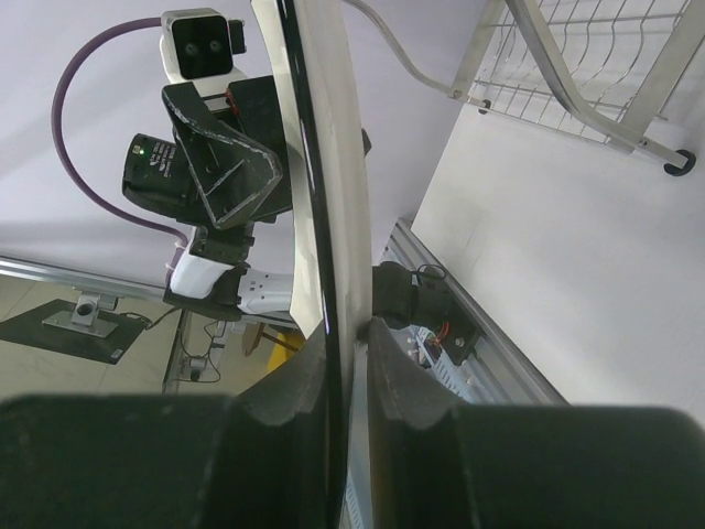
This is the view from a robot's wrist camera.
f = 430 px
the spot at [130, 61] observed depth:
69.6 cm.
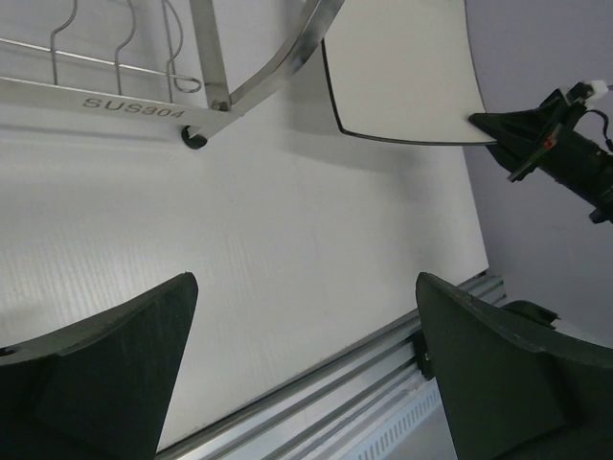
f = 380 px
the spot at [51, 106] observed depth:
22.8 cm.
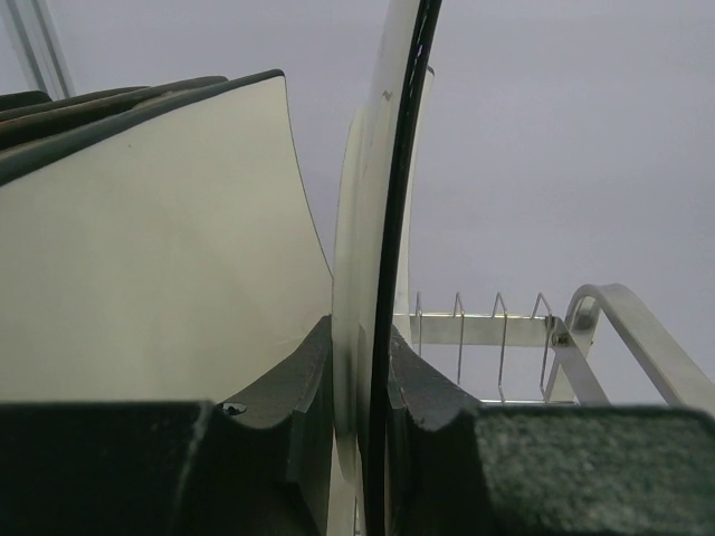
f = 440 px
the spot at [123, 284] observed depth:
12.4 cm.
